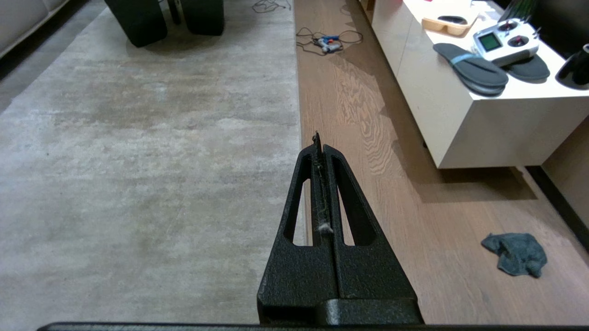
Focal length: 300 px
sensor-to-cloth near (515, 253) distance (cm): 89.2
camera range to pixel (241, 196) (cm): 109.6
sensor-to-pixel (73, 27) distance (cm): 199.9
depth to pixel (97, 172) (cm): 117.1
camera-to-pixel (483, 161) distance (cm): 101.2
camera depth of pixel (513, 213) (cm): 103.6
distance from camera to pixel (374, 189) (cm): 111.5
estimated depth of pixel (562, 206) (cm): 102.0
